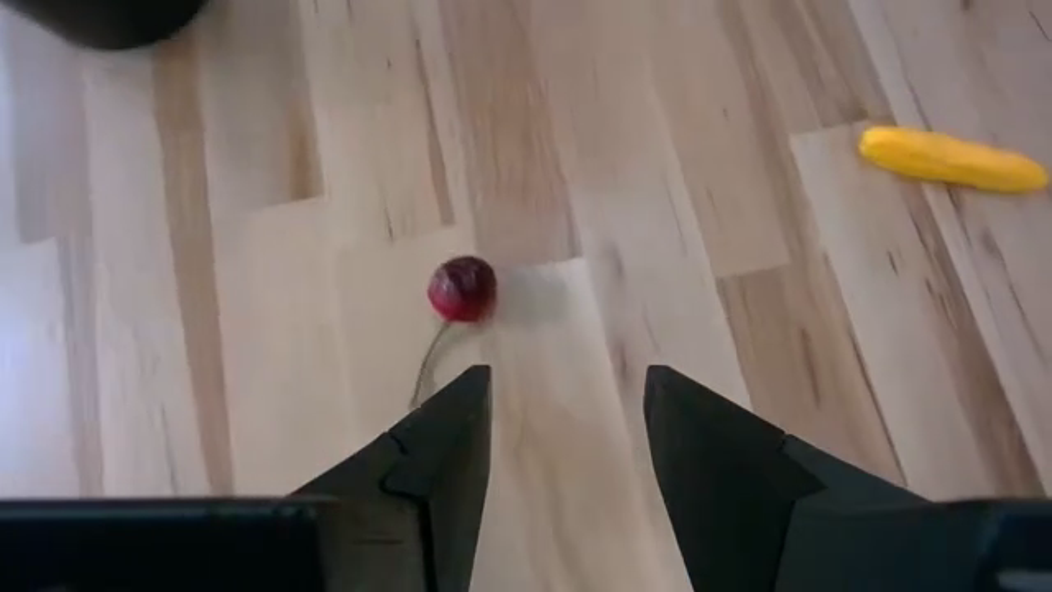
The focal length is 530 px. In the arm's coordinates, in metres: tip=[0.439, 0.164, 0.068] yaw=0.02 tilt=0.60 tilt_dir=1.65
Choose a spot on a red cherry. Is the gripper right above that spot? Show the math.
Red cherry: pixel (462, 290)
Going straight down, the gripper lands at: (568, 411)
Error right in the image ~ -0.034 m
Error up in the image ~ 0.038 m
Image right, in the arm's axes = (cos(yaw), sin(yaw)) = (cos(0.02), sin(0.02)) = (1.000, 0.020)
Image up, in the arm's axes = (-sin(yaw), cos(yaw)) = (-0.020, 1.000)
Move = error right * image right + error up * image up = -0.034 * (1.000, 0.020) + 0.038 * (-0.020, 1.000) = (-0.035, 0.037) m
New position = tip + move = (0.439, 0.164) + (-0.035, 0.037) = (0.404, 0.201) m
Distance to move = sqrt((-0.035)**2 + 0.037**2) = 0.051 m
Lined up (within 0.02 m)? 0.051 >= 0.02, so no
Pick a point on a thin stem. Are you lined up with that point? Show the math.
Thin stem: pixel (433, 347)
Going straight down, the gripper lands at: (568, 411)
Error right in the image ~ -0.048 m
Error up in the image ~ 0.022 m
Image right, in the arm's axes = (cos(yaw), sin(yaw)) = (cos(0.02), sin(0.02)) = (1.000, 0.020)
Image up, in the arm's axes = (-sin(yaw), cos(yaw)) = (-0.020, 1.000)
Move = error right * image right + error up * image up = -0.048 * (1.000, 0.020) + 0.022 * (-0.020, 1.000) = (-0.048, 0.021) m
New position = tip + move = (0.439, 0.164) + (-0.048, 0.021) = (0.391, 0.185) m
Distance to move = sqrt((-0.048)**2 + 0.021**2) = 0.052 m
Lined up (within 0.02 m)? 0.052 >= 0.02, so no
